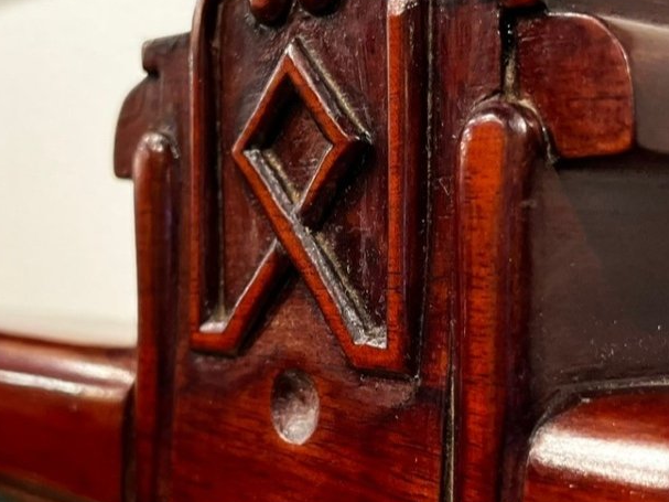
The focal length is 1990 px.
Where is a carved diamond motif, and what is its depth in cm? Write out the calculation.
Pixel: (301, 189)
Edge pixels: (288, 47), (335, 329)
Span in pixels = sqrt((335 - 288)^2 + (329 - 47)^2) = 286 px
Physical span: about 5.2 cm
Depth = focal length * physical span / span in pixels = 1990 * 5.2 / 286 = 36.2 cm
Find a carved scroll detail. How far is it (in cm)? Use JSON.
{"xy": [353, 140], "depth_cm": 35.1}
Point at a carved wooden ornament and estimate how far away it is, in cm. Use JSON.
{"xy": [424, 235], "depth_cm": 34.4}
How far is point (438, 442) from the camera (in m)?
0.342
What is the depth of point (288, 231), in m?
0.365
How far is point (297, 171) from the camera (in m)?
0.368
